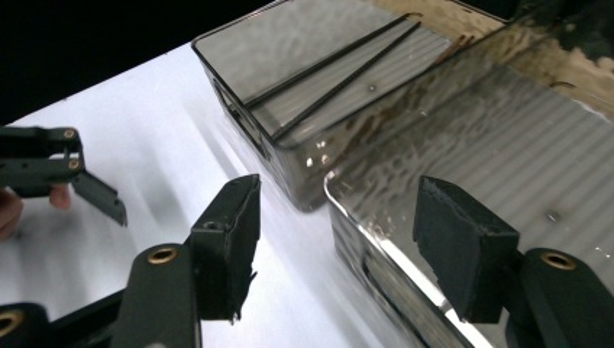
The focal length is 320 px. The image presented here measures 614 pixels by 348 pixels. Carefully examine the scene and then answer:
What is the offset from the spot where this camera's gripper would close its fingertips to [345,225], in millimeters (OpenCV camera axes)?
(10, 17, 43)

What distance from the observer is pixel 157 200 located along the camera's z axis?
0.871 feet

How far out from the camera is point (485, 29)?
1.022 feet

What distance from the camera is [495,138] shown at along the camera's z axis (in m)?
0.25

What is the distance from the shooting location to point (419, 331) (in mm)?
152

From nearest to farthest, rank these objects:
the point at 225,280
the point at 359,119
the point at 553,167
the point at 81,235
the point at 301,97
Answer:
the point at 225,280
the point at 359,119
the point at 553,167
the point at 81,235
the point at 301,97

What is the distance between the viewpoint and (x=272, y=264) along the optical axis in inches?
8.58

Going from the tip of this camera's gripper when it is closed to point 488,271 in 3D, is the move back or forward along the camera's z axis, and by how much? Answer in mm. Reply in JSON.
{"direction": "back", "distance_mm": 43}

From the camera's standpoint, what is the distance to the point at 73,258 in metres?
0.24

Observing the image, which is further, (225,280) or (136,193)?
(136,193)

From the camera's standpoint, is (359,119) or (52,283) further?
(52,283)

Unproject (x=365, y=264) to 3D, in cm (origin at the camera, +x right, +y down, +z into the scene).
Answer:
(3.1, 4.7, 16.6)

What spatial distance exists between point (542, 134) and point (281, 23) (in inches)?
9.52

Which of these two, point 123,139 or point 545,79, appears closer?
point 545,79

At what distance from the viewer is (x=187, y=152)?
293mm

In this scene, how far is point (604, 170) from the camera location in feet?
0.73

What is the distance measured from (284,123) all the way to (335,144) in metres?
0.11

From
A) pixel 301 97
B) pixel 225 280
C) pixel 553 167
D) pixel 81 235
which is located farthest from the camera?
pixel 301 97

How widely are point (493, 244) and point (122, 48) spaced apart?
0.49 metres

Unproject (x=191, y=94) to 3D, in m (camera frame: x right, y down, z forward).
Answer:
(-0.125, -0.087, 0.342)

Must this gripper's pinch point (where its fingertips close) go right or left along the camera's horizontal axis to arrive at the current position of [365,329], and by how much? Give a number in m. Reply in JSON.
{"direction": "right", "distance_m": 0.026}

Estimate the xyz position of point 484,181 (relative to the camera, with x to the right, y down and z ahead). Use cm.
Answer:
(13.2, 0.5, 23.1)

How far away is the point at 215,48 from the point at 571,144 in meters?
0.30

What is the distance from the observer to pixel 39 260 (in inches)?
9.77

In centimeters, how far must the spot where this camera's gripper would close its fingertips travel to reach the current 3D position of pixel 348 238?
5.9

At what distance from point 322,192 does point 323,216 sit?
2.0 cm

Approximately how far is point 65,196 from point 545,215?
0.33 metres
